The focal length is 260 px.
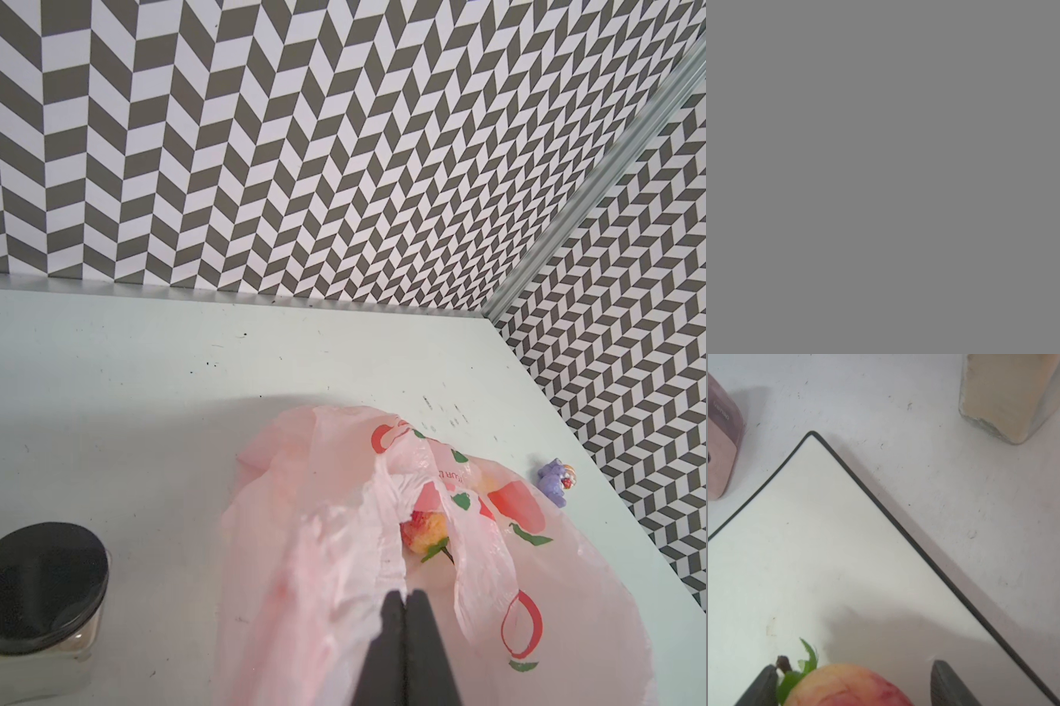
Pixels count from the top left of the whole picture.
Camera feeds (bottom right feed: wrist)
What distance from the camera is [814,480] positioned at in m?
0.166

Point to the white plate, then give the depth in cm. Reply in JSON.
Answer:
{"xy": [731, 591], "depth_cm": 14.6}

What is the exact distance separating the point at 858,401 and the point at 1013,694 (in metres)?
0.182

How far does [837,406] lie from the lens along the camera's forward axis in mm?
190

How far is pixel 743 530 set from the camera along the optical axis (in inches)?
6.36

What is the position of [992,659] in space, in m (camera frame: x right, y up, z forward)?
(0.045, -0.052, 0.119)

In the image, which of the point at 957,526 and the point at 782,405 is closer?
the point at 957,526

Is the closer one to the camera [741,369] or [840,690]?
[840,690]

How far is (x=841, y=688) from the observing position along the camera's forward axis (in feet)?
0.263

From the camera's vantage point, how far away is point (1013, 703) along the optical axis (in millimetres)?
113

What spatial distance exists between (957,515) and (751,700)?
0.120m

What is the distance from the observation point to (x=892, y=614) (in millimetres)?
129

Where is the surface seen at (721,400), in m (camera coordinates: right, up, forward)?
(-0.120, 0.090, 0.173)

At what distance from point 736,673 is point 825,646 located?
0.055 metres

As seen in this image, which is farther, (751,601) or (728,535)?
(728,535)

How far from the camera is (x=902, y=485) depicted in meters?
0.156

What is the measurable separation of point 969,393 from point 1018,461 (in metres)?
0.042

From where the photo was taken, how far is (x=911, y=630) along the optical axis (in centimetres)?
12.5
